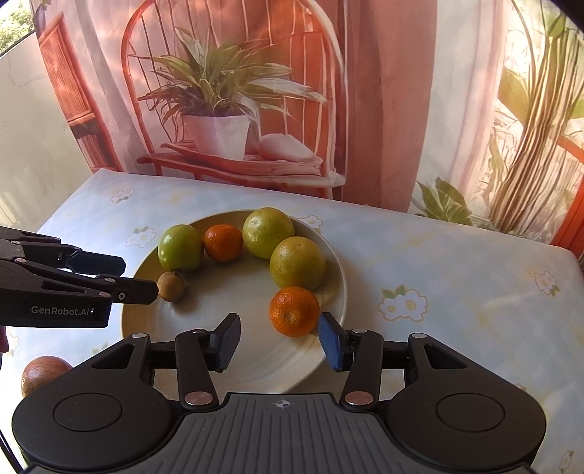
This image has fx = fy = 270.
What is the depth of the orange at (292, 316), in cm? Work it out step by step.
Real span ≈ 3.7 cm
Opposite edges: (287, 336), (301, 287)
Span in pixels = sqrt((301 - 287)^2 + (336 - 287)^2) = 51 px
Distance = focal length * real span / span in pixels = 270 * 3.7 / 51 = 19.6 cm
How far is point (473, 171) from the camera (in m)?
0.31
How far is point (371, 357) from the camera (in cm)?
7.6
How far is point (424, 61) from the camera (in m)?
0.23
